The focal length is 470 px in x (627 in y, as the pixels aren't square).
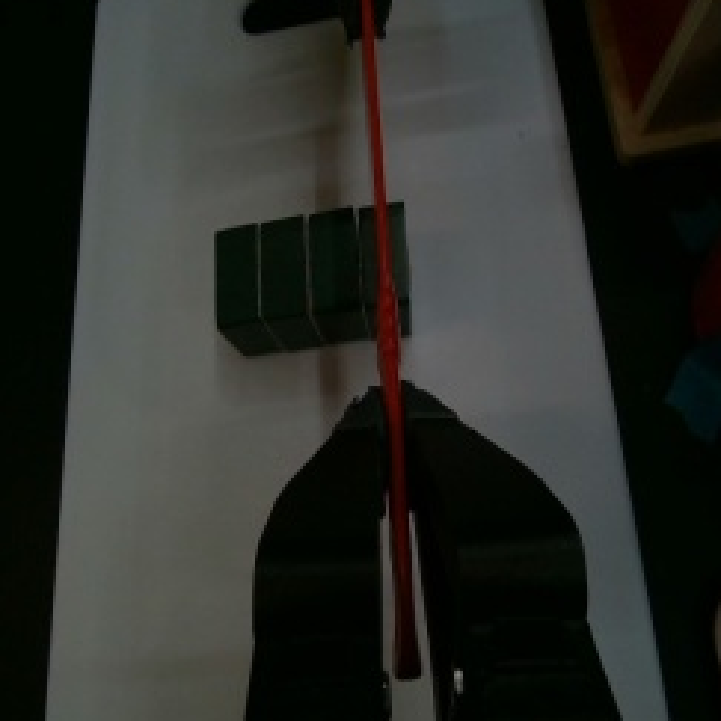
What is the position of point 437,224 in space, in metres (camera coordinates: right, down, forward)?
(0.039, -0.052, 0.236)

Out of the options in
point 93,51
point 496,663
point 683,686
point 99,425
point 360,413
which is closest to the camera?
point 496,663

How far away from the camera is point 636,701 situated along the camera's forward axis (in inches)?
7.30

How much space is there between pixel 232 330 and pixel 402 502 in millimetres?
123

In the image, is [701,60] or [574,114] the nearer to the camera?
[701,60]

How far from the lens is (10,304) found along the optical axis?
0.840 ft

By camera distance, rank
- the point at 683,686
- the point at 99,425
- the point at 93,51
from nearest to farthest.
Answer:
the point at 683,686, the point at 99,425, the point at 93,51

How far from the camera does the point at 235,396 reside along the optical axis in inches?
9.08

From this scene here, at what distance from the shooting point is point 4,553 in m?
0.229

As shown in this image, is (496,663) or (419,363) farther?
(419,363)

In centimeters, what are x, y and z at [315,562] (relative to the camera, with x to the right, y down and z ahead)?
(-0.7, 2.3, 7.2)

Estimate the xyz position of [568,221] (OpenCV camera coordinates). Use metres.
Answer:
(0.104, -0.052, 0.228)

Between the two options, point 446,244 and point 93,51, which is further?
point 93,51

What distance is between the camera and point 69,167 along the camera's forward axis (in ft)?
0.883

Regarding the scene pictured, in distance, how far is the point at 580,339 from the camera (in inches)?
8.50

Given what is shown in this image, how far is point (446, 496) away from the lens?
84mm

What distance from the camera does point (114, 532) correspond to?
22.5cm

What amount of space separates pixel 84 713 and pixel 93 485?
0.250 feet

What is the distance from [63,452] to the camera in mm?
236

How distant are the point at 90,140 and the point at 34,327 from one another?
87 mm

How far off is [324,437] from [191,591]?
0.266 feet

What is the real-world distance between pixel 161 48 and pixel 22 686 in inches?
10.34

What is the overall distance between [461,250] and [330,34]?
0.412 ft
